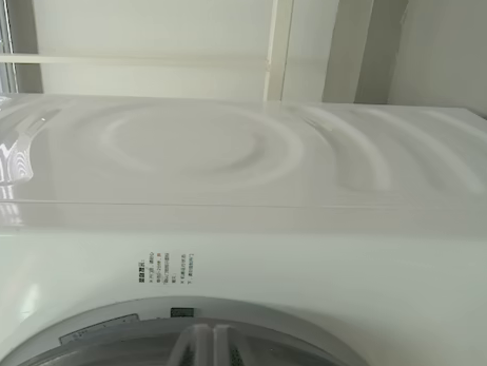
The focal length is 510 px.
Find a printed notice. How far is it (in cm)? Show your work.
Location: (167, 266)
Edges: (136, 267), (195, 267)
Size in pixels = 195 - 136 = 59 px
True size ≈ 4.7 cm
Depth = focal length * true size / size in pixels = 510 * 4.7 / 59 = 40.6 cm
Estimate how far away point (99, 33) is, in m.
1.093
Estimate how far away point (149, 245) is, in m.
0.401
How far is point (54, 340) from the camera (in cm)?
42.2
